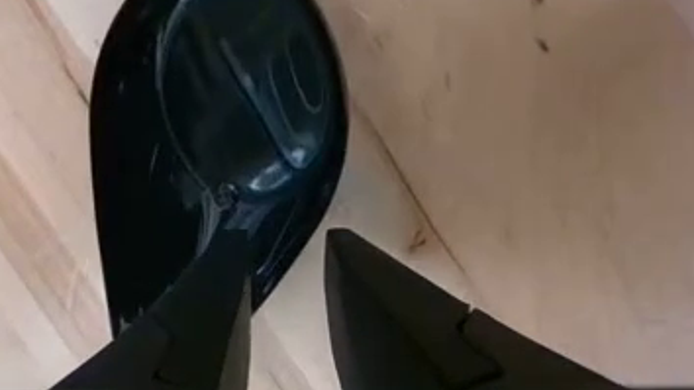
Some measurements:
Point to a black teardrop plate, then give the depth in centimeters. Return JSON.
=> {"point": [218, 122], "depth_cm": 11}
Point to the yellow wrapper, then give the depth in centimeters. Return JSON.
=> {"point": null, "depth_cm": null}
